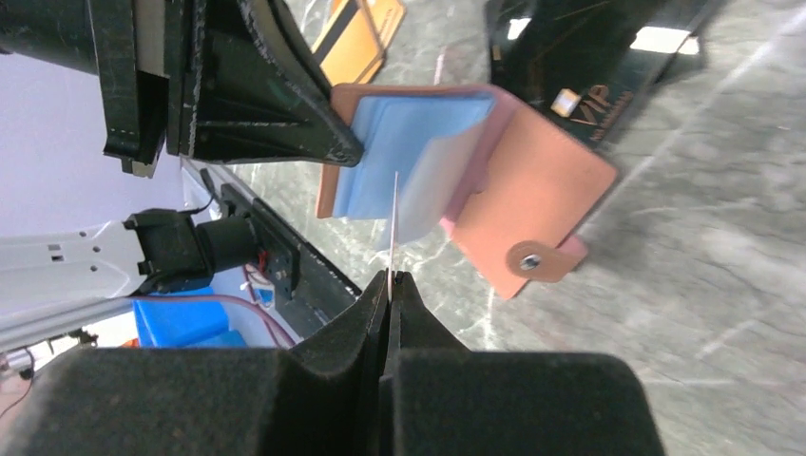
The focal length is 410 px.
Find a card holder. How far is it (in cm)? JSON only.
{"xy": [532, 180], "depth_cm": 22.3}
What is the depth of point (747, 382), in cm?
17.4
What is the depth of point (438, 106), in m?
0.20
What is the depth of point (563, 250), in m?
0.22
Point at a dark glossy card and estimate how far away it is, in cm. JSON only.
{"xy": [580, 51], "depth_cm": 18.6}
